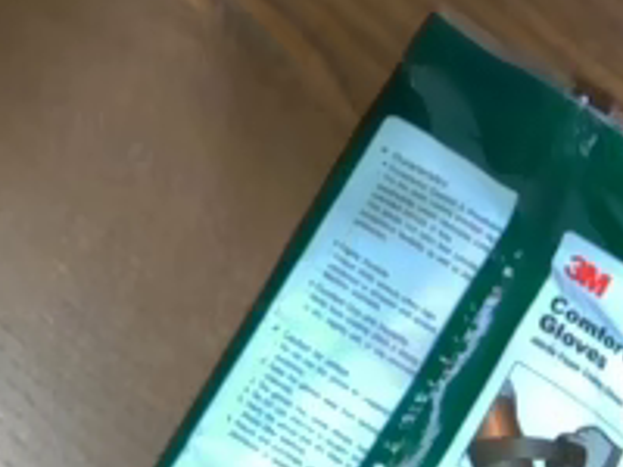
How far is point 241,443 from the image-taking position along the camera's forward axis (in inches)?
12.85

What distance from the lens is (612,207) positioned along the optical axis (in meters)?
0.360

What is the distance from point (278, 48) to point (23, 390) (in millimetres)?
143

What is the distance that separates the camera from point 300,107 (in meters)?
0.346

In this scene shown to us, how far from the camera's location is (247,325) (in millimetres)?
337

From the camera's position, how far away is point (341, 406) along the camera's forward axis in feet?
1.089

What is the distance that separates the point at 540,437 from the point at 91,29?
0.651 ft

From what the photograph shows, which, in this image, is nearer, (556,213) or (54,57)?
(54,57)

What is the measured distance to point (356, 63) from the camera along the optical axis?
35.0 cm

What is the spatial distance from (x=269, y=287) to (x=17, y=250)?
8.4 cm

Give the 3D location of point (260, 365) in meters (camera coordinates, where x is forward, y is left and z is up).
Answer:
(0.330, 0.018, -0.042)

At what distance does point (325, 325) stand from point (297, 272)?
19 mm

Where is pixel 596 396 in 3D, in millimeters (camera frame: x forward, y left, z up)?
(349, -90, -53)

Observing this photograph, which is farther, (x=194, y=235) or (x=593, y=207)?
(x=593, y=207)

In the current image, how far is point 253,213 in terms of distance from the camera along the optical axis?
1.119 ft

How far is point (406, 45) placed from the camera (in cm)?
35.4

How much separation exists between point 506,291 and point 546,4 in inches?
4.03

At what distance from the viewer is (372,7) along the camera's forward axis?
0.352 m

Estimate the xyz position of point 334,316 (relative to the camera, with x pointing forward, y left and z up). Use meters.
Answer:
(0.335, -0.006, -0.026)

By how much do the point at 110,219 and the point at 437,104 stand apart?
11.7 cm

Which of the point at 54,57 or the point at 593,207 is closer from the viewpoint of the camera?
the point at 54,57
